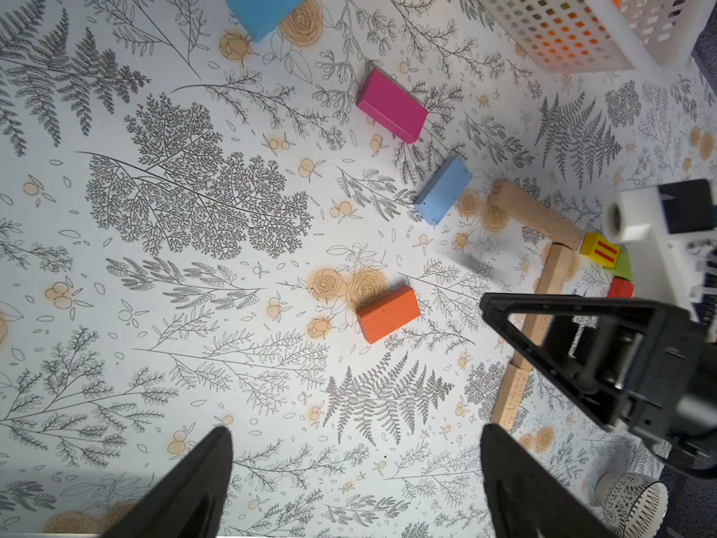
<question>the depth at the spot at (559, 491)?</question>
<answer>As far as I can tell, the spot at (559, 491) is 0.069 metres from the camera.</answer>
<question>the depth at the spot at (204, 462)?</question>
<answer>As far as I can tell, the spot at (204, 462) is 0.077 metres from the camera.</answer>
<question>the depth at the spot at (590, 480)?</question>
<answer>As far as I can tell, the spot at (590, 480) is 0.510 metres from the camera.</answer>
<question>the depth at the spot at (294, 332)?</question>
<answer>As far as I can tell, the spot at (294, 332) is 0.274 metres from the camera.</answer>
